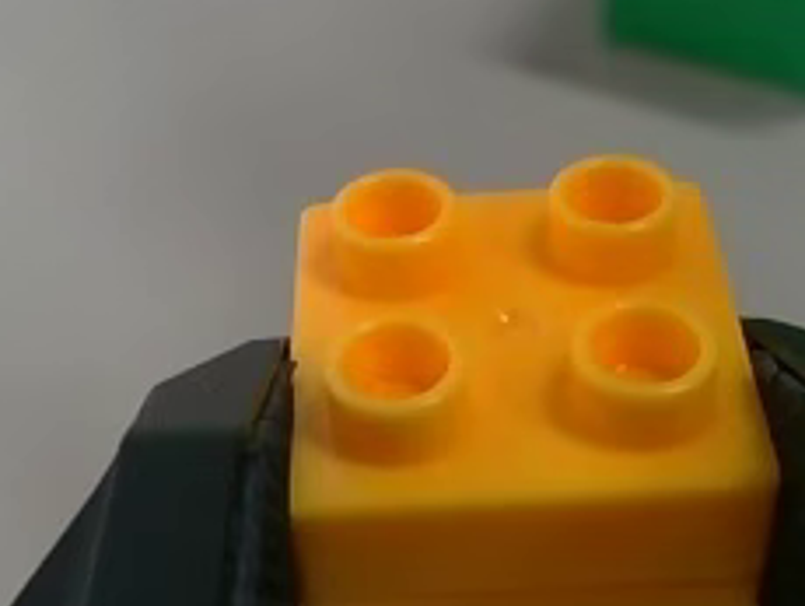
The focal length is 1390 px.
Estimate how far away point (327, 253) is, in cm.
10.1
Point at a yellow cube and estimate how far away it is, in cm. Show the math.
Position in the image: (530, 530)
Edges: (296, 500), (775, 472)
Size in pixels = √((775 - 296)² + (500 - 472)²) = 480 px
True size ≈ 2.9 cm
Depth = focal length · true size / size in pixels = 1390 · 2.9 / 480 = 8.4 cm
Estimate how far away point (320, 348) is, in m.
0.094
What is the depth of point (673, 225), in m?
0.098
